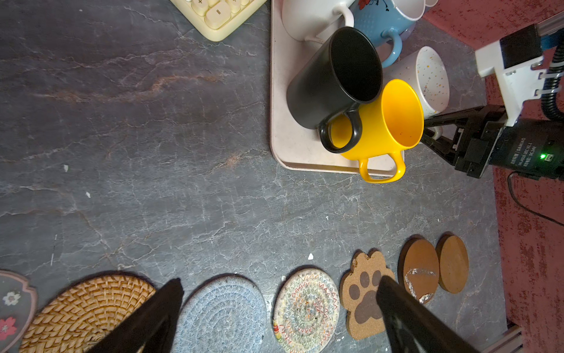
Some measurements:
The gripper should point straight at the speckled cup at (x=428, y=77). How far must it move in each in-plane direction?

9.3 inches right, 3.0 inches up

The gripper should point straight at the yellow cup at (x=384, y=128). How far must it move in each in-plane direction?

4.8 inches right, 1.2 inches up

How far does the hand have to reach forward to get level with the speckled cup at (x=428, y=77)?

10.9 inches

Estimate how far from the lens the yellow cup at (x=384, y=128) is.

9.1 inches

